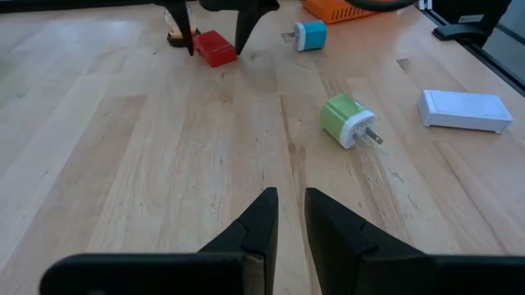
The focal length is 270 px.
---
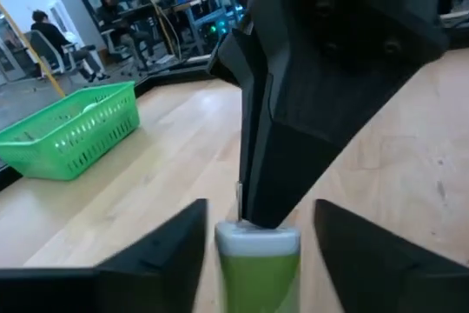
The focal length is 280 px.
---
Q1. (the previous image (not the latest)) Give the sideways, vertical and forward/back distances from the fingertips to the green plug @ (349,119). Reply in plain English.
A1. Should be 5.3 centimeters to the right, 0.9 centimeters up and 9.9 centimeters forward.

